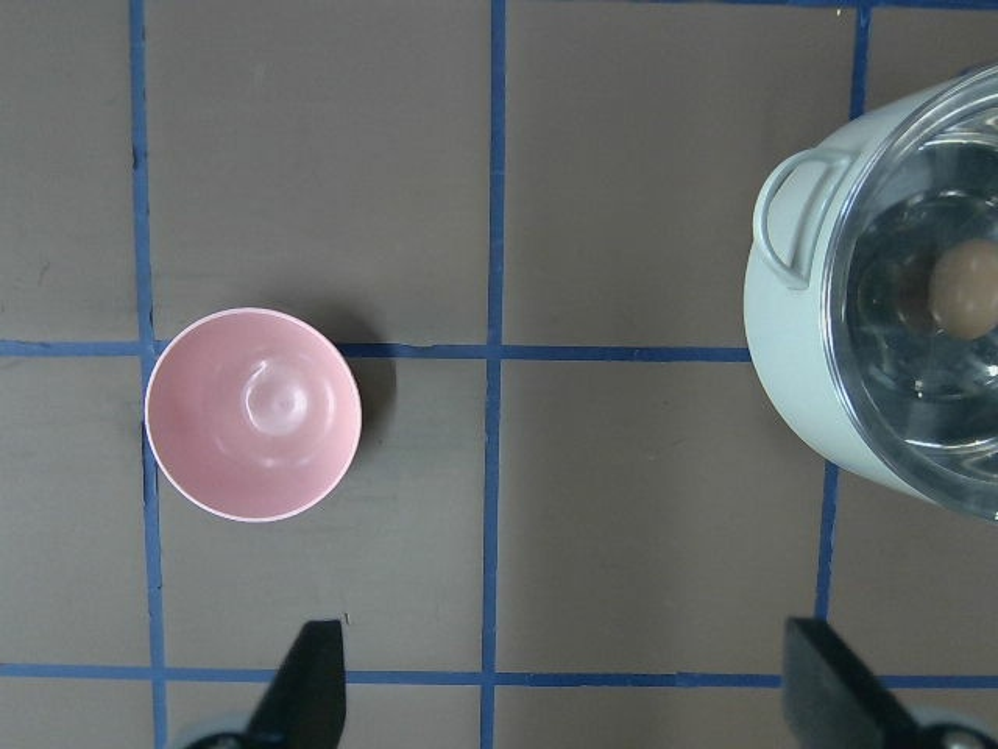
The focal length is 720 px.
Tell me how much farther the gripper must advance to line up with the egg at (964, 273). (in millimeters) 279 mm
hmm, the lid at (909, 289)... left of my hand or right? right
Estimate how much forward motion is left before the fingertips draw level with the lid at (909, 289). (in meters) 0.306 m
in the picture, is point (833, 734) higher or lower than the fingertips lower
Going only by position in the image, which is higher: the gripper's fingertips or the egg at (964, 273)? the egg at (964, 273)
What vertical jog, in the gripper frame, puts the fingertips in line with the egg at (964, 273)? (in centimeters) up by 9.0 cm
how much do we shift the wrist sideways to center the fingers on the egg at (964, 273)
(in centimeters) right by 26.3 cm
